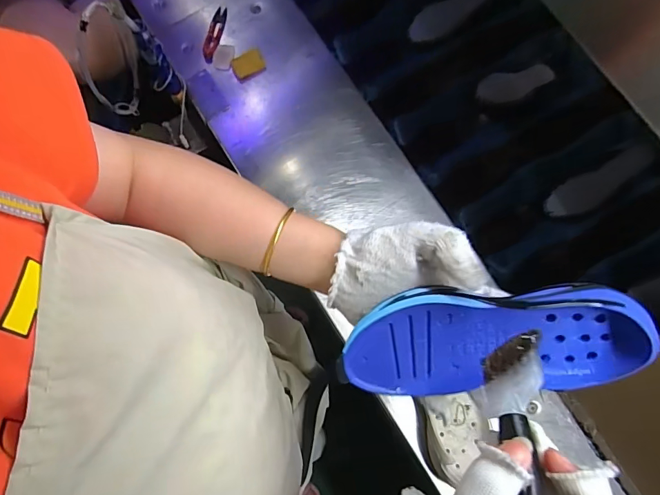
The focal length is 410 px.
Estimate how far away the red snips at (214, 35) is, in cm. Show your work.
Opposite edges: (224, 6), (206, 63)
True size ≈ 10.1 cm
Size in the image = sqrt((224 - 206)^2 + (63 - 6)^2) = 60 px
Depth = focal length * true size / size in the image = 410 * 10.1 / 60 = 69.0 cm
